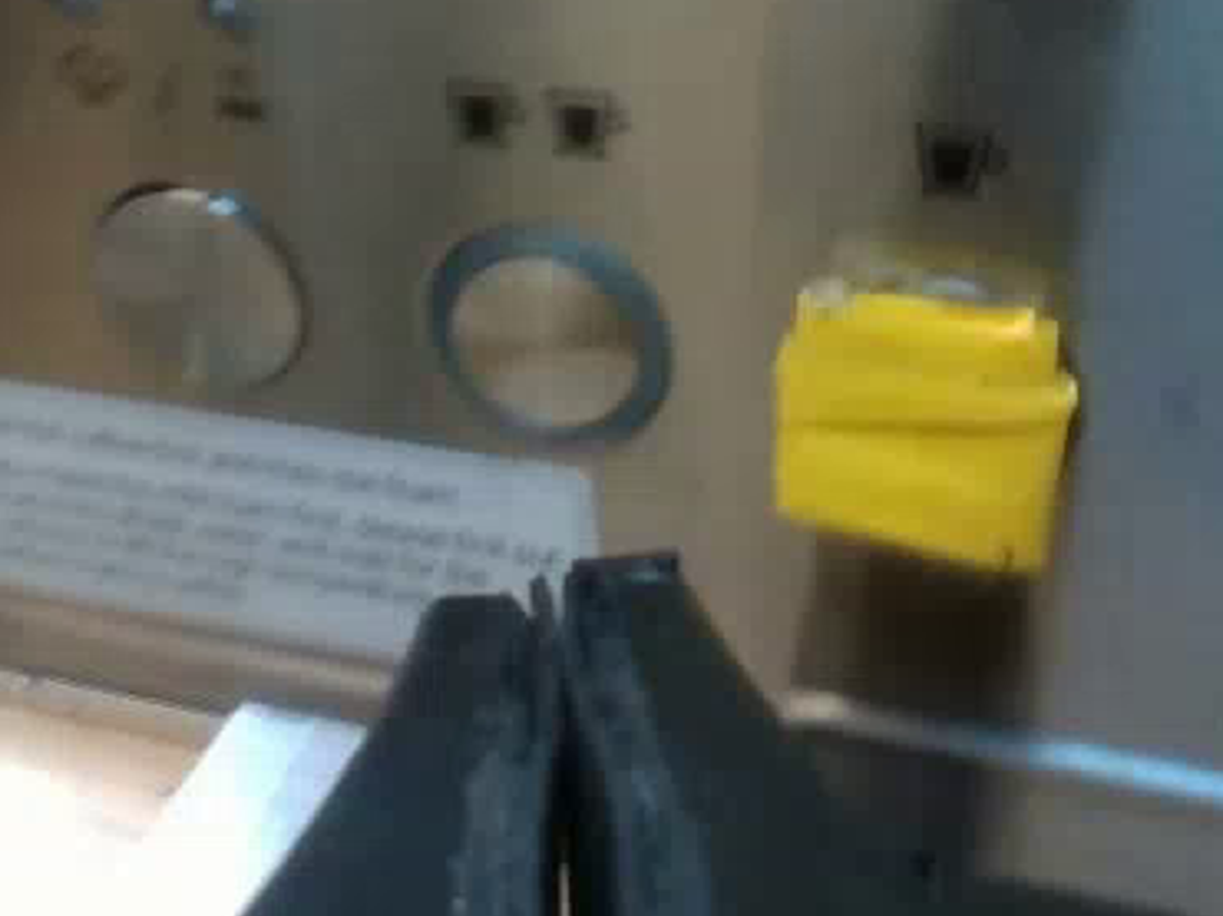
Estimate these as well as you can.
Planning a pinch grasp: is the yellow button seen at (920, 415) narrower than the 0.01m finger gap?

No.

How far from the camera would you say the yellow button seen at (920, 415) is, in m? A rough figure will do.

0.15m.

